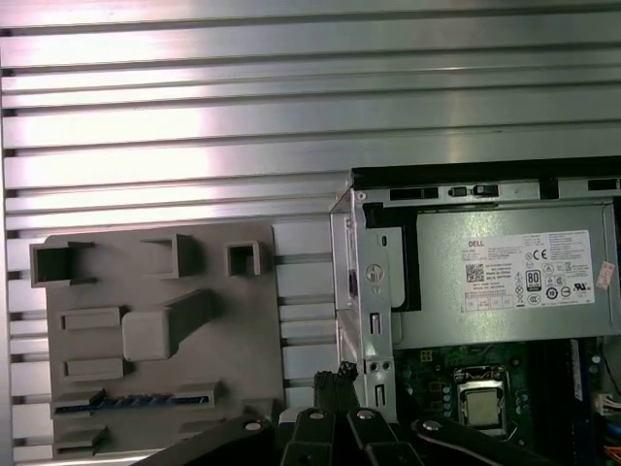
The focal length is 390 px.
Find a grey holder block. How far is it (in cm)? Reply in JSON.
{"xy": [153, 332], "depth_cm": 22.6}
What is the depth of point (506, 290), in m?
0.218
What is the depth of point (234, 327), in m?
0.364
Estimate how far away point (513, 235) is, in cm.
21.9
